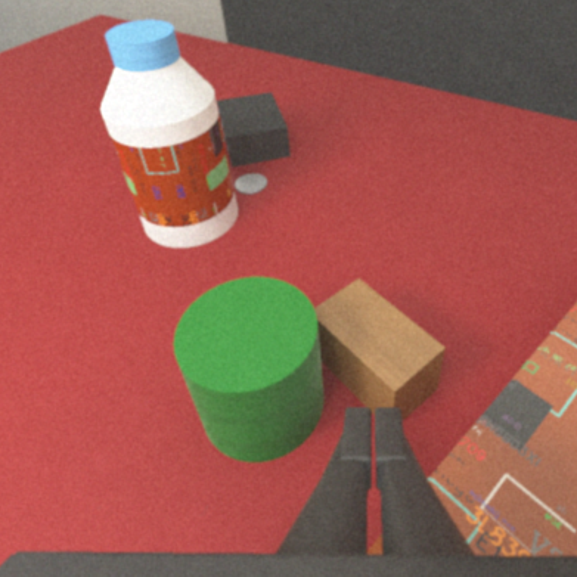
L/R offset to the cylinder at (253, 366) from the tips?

4.0cm left

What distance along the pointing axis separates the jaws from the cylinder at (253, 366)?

Approx. 3.2cm

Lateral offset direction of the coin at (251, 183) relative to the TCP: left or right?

Left

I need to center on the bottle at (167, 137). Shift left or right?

Left

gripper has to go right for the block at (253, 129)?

No

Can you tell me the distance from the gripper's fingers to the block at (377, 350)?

Approx. 6.1cm

